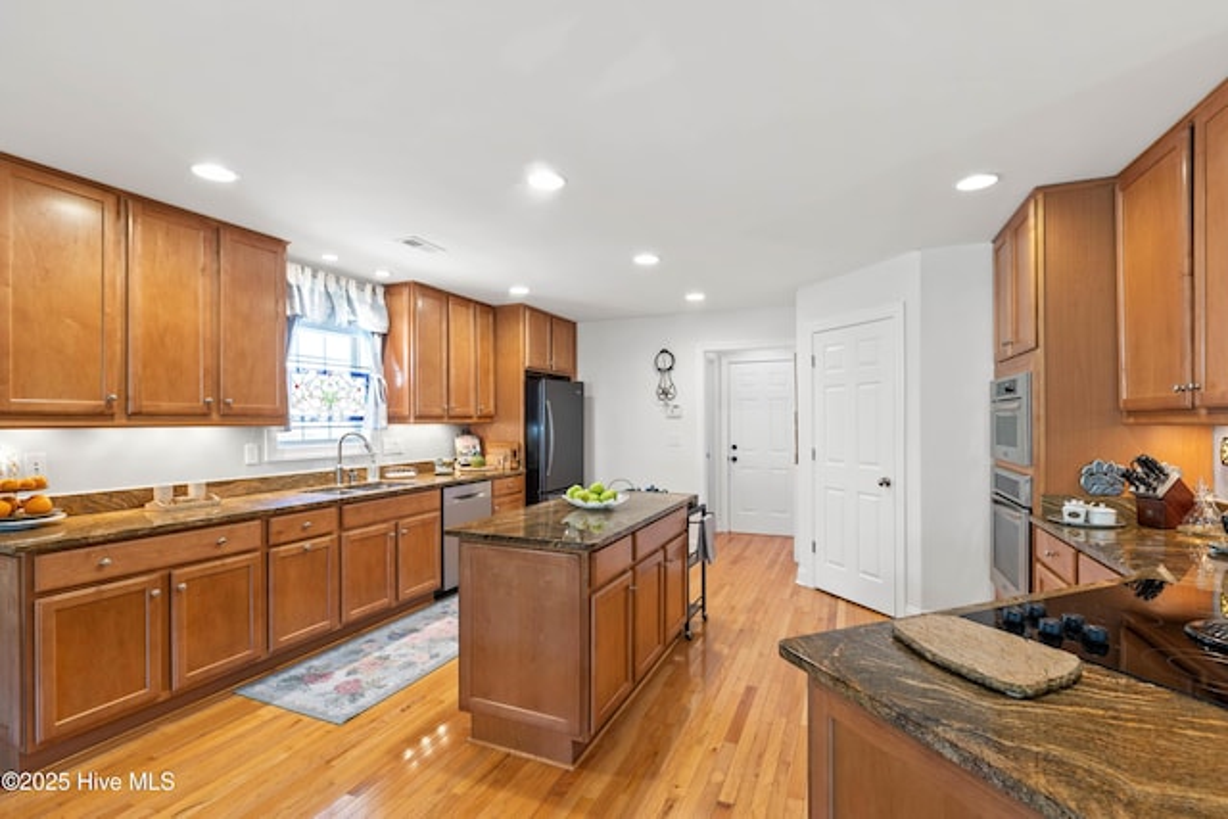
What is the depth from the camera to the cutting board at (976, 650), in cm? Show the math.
Edge pixels: (893, 622), (1074, 683)
True size across the line of sight: about 32.8 cm
Size in pixels = sqrt((1074 - 893)^2 + (683 - 622)^2) = 191 px
Focal length: about 560 px
Depth = focal length * true size / size in pixels = 560 * 32.8 / 191 = 96.2 cm
